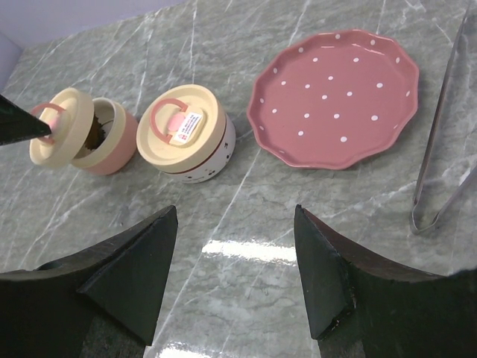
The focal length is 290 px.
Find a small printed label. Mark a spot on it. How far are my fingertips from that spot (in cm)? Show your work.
Where the fingertips would meet: at (233, 214), depth ~ 14.9 cm
Small printed label: at (186, 130), depth ~ 34.6 cm
Ahead = object depth - fingertip depth = 34.6 - 14.9 = 19.7 cm
Right of the fingertips ~ -6.2 cm
Down from the fingertips ~ -7.4 cm
Straight-line distance = sqrt(ahead**2 + right**2 + down**2) = sqrt(19.7**2 + (-6.2)**2 + (-7.4)**2) = 21.9 cm
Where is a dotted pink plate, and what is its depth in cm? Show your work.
Location: (333, 101)
Edge pixels: (255, 136), (414, 62)
Apparent span = sqrt((414 - 255)**2 + (136 - 62)**2) = 175 px
Actual span ~ 19.3 cm
Distance = focal length * actual span / apparent span = 290 * 19.3 / 175 = 32.0 cm
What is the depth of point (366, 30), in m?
0.387
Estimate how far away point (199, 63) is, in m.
0.486
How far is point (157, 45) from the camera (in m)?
0.549
